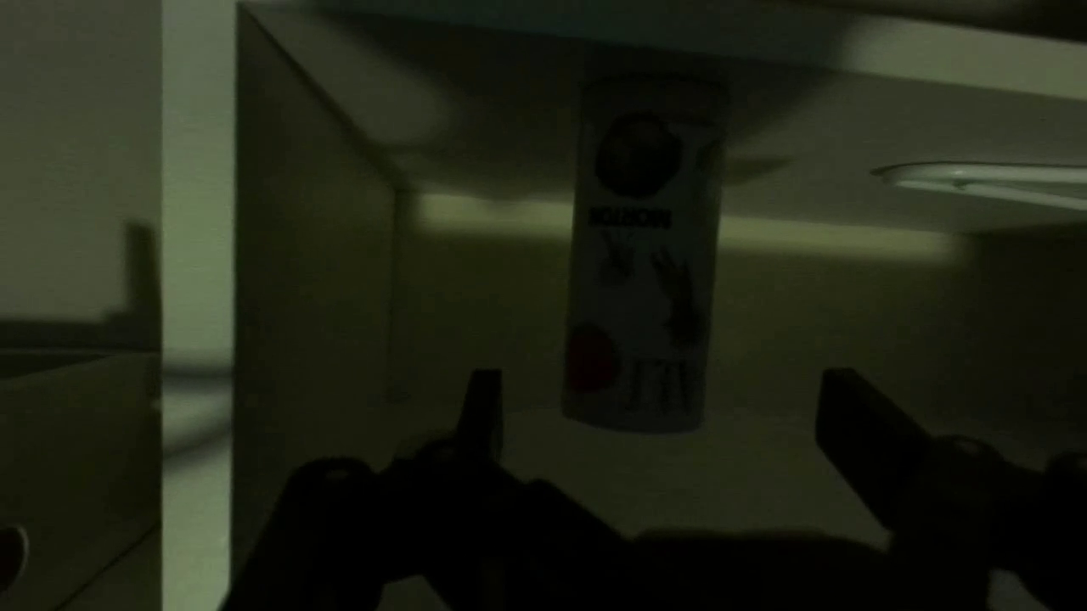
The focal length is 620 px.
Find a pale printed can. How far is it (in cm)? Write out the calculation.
Pixel: (641, 289)
Opposite edges: (571, 248), (715, 257)
Apparent size = sqrt((715 - 571)^2 + (257 - 248)^2) = 144 px
Physical size: about 3.8 cm
Depth = focal length * physical size / apparent size = 620 * 3.8 / 144 = 16.4 cm
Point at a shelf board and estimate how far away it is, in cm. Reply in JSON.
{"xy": [960, 64], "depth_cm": 14.2}
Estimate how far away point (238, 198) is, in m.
0.125
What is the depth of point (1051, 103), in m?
0.154
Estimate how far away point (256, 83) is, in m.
0.132
